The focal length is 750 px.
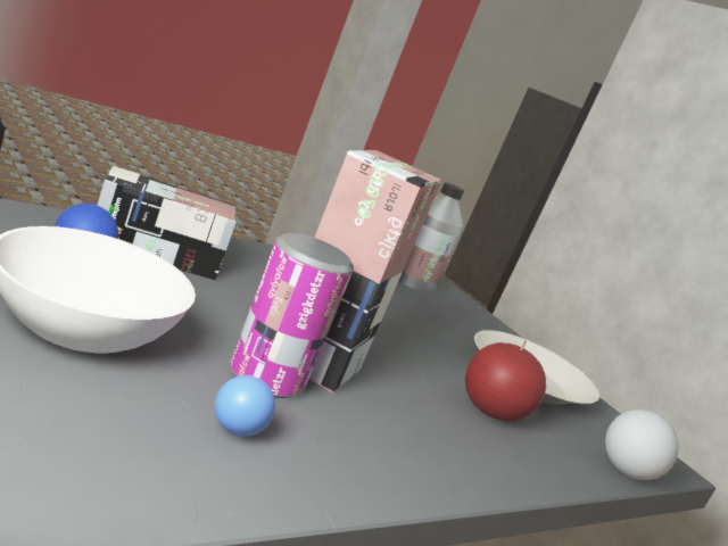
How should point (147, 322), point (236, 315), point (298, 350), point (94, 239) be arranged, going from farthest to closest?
1. point (236, 315)
2. point (94, 239)
3. point (298, 350)
4. point (147, 322)

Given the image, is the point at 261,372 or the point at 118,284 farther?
the point at 118,284

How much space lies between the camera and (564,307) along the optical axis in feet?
3.856

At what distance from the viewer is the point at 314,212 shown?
216.3 cm

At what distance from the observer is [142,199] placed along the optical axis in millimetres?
740

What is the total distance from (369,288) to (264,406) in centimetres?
14.9

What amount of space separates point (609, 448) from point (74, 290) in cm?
51.0

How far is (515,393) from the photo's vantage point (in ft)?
2.276

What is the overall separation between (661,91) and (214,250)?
2.330 ft

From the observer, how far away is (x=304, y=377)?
0.610m

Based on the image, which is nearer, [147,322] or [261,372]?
[147,322]

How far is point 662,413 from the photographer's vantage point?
102.8cm

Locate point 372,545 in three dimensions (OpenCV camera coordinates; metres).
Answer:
(0.006, 0.185, 0.508)

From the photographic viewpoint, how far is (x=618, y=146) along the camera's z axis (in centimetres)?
113.5

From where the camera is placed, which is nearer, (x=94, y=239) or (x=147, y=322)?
(x=147, y=322)

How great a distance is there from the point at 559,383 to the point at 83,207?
558mm

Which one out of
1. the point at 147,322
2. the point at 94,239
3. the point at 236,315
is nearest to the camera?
the point at 147,322

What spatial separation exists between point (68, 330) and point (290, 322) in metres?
0.160

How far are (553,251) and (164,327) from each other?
0.799m

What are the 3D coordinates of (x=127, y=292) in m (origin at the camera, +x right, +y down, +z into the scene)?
(-0.200, 0.017, 0.634)

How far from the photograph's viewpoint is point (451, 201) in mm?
1008

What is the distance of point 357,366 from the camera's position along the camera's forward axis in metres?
0.696

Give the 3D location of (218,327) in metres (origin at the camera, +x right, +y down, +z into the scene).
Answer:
(-0.133, 0.050, 0.686)
